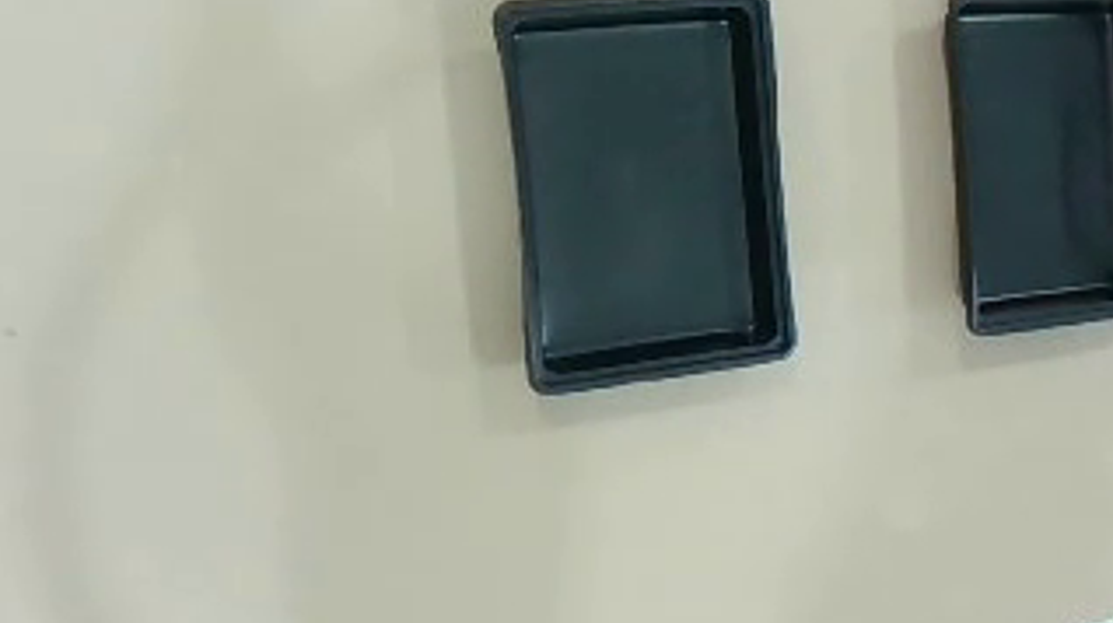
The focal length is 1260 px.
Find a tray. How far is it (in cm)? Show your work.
Position in the image: (638, 92)
Edges: (518, 198), (780, 173)
Size in pixels = sqrt((780 - 518)**2 + (198 - 173)**2) = 263 px
Real size ~ 13.2 cm
Depth = focal length * real size / size in pixels = 1260 * 13.2 / 263 = 63.2 cm
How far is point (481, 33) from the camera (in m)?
0.605
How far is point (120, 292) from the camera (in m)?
0.575
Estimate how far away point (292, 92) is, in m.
0.584
